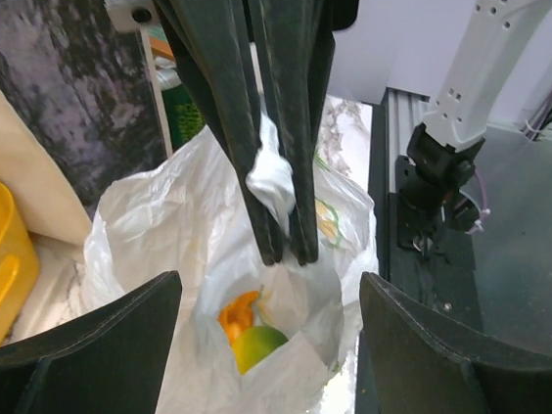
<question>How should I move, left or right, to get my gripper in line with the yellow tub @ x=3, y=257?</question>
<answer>Left</answer>
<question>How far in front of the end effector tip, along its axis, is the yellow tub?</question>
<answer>Approximately 124 millimetres</answer>
